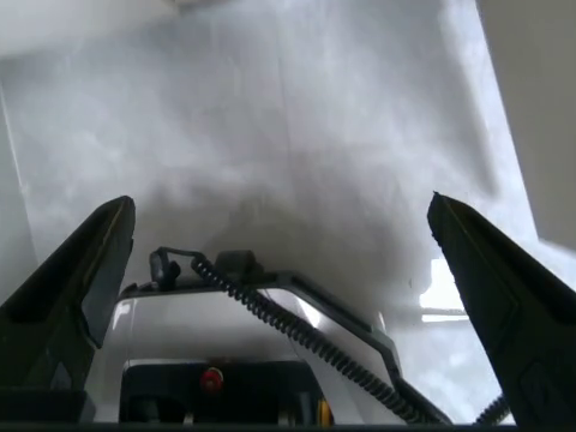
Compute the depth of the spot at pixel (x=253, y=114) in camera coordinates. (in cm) 69.8 centimeters.
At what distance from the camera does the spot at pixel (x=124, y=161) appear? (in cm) 73.7 centimeters.
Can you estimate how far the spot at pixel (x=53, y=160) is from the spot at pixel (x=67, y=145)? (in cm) 4.5 centimeters.
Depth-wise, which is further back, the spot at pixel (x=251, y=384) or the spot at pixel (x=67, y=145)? The spot at pixel (x=67, y=145).
